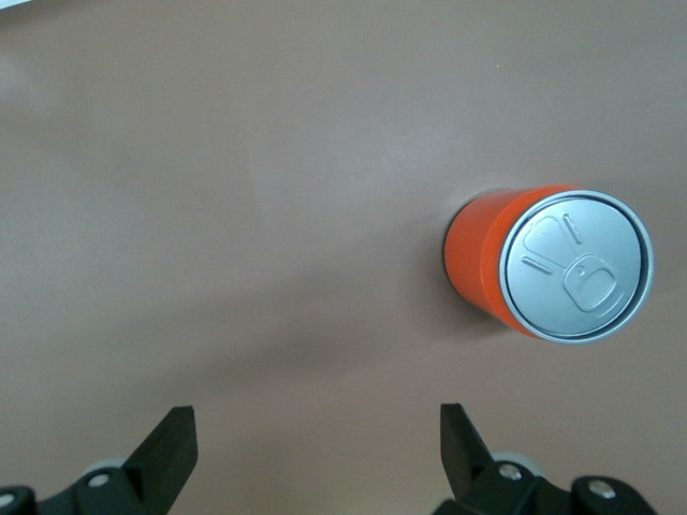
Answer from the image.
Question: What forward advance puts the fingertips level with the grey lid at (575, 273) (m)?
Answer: The grey lid at (575, 273) is 0.275 meters ahead.

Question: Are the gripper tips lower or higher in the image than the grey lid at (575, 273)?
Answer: In the image, the gripper tips appear lower than the grey lid at (575, 273).

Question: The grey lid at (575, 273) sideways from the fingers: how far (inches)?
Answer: For the grey lid at (575, 273): 10.1 inches to the right.

